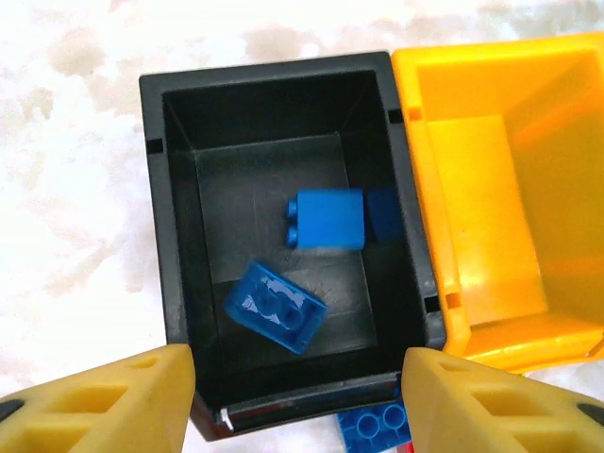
(1) If this image were shown on a transparent display and viewed from its back, is the blue brick seen at (372, 429) to the left or right of the blue lego seen at (265, 302)?
Solution: Left.
(2) On a crowded shelf, which would be easier to squeeze into a gap, the black bin seen at (242, 137) or the blue lego seen at (265, 302)?
Solution: The blue lego.
(3) Would the blue lego seen at (265, 302) slide through a gap that the black bin seen at (242, 137) only barely fits through?
Solution: Yes.
(4) As the camera sees it, on which side, left or right, is the blue lego seen at (265, 302) free to be touched without a sideways swipe also catching the blue brick seen at (372, 429)?
Solution: Left.
(5) If the robot collected items in top-down order as shown in the photo, which of the blue brick seen at (372, 429) or the blue lego seen at (265, 302) would be collected earlier?
Solution: The blue lego.
